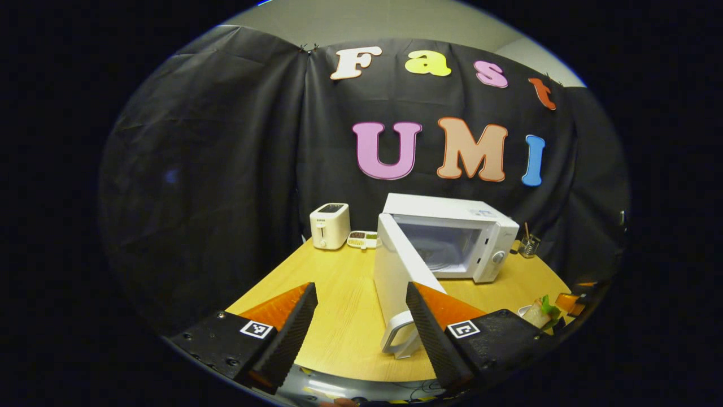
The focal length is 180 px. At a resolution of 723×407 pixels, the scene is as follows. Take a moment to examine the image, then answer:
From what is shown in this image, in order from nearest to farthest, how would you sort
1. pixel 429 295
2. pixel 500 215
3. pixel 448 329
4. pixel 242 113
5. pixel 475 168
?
pixel 448 329 < pixel 429 295 < pixel 500 215 < pixel 242 113 < pixel 475 168

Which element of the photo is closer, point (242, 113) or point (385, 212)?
point (385, 212)

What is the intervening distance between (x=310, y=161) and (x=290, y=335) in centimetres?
87.7

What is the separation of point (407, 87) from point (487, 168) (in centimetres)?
57.6

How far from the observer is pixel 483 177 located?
0.698 metres

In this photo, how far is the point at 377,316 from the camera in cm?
37.7

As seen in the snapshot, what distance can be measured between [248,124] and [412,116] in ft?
2.402

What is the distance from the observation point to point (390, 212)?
1.565 feet

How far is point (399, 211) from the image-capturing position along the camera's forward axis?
0.492 m

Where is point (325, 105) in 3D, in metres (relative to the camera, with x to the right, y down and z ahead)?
(-0.179, -0.584, 0.770)

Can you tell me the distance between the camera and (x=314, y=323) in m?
0.339

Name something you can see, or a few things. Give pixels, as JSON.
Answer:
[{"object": "door handle", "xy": [393, 329]}]

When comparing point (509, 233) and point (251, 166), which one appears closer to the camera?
point (509, 233)

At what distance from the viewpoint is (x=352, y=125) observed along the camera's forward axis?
786 mm

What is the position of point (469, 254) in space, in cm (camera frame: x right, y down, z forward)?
(35.7, 17.4, 49.7)

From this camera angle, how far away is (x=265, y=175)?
0.717m

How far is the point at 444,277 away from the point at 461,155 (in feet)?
1.940

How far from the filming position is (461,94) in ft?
1.980
